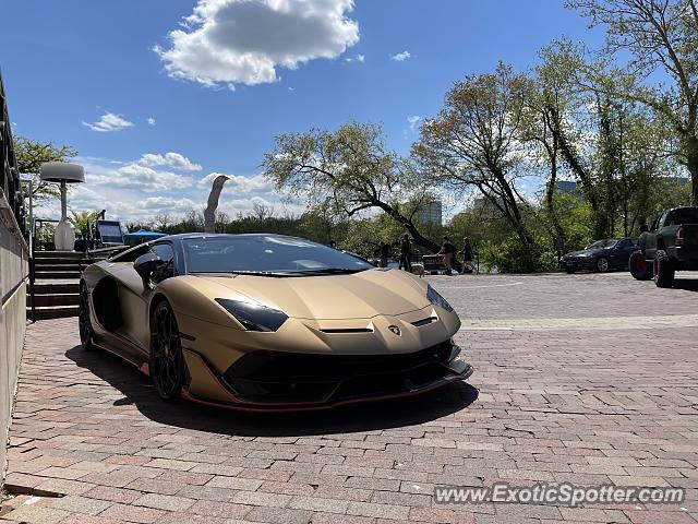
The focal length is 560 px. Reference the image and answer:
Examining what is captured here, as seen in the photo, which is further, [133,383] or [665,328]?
[665,328]

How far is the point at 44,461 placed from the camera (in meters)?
2.80

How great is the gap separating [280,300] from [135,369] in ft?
7.51

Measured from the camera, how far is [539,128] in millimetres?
30266

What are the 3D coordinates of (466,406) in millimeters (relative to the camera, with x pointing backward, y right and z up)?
(-3709, 783, -965)

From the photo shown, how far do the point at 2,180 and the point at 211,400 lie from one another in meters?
2.31

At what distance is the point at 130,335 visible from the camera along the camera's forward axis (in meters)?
4.64

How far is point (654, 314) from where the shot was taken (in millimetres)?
8414

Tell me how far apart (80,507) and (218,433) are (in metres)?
1.02

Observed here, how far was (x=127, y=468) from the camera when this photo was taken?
269 centimetres

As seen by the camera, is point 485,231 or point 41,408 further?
point 485,231

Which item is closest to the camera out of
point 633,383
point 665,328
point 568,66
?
point 633,383

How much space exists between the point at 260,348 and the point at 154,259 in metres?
1.60

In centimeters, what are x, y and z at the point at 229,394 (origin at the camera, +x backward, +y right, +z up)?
(-326, -70, -78)

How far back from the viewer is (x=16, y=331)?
442cm

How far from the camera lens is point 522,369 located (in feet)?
15.8

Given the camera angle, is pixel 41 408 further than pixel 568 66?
No

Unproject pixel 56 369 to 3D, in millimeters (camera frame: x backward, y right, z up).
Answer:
(-5129, -2704, -992)

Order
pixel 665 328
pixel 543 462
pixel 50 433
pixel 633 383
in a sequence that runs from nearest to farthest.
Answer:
1. pixel 543 462
2. pixel 50 433
3. pixel 633 383
4. pixel 665 328

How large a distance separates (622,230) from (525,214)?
518 centimetres

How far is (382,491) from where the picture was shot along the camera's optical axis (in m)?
2.40

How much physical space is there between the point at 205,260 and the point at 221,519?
2394 millimetres

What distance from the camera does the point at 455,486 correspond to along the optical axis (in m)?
2.45
